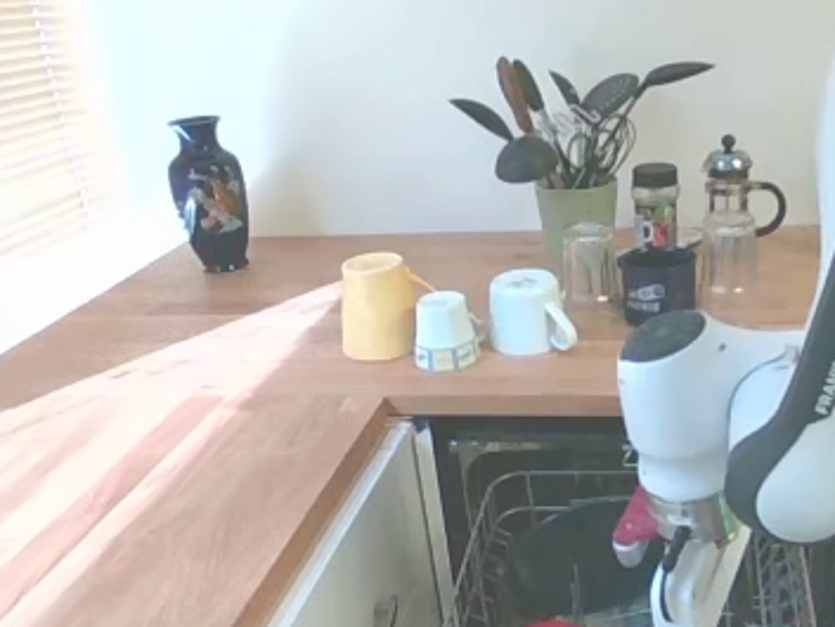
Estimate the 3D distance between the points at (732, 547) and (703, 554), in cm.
7.1
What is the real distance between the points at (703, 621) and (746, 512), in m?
0.152
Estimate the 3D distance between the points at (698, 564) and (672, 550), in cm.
2.5
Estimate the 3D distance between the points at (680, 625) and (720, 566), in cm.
7.5
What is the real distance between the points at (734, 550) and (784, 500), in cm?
21.7
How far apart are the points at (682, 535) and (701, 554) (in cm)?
2.2
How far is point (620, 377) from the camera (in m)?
0.718
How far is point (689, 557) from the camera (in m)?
0.749
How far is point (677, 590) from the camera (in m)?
0.726
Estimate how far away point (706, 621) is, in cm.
75.4
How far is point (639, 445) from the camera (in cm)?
73.1
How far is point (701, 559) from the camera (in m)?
0.746
